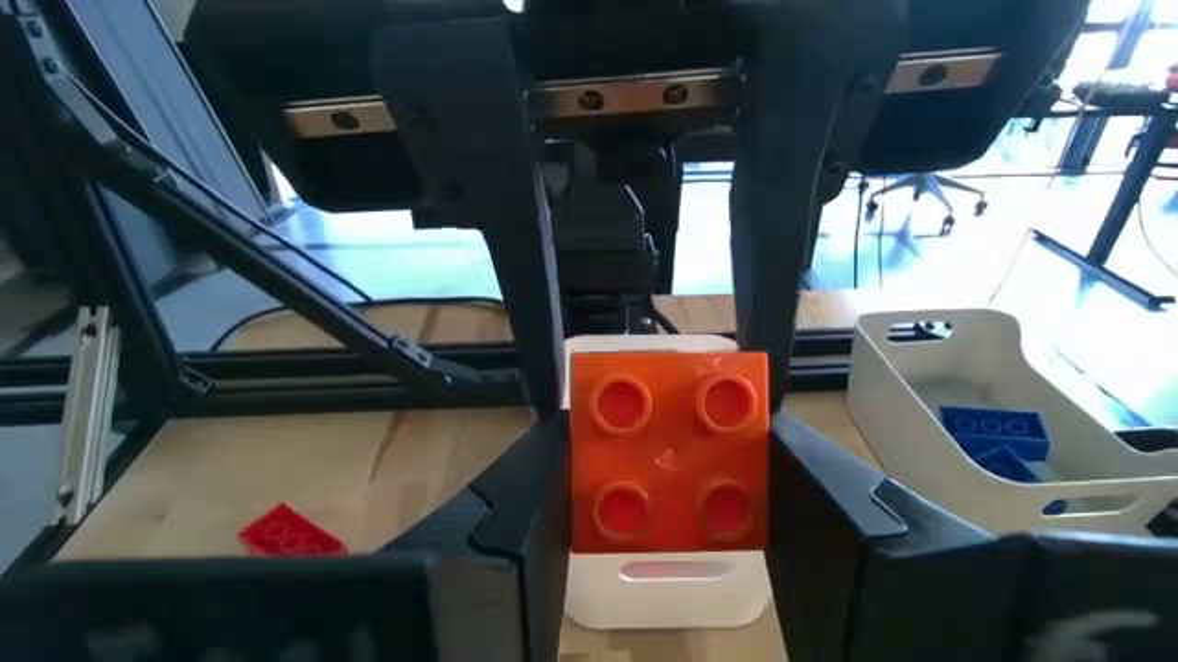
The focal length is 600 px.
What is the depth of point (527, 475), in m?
0.08
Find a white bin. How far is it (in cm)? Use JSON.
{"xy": [635, 591], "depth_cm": 31.5}
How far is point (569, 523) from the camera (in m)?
0.09
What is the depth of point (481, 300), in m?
0.67
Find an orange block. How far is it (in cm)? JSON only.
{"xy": [669, 407], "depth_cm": 9.2}
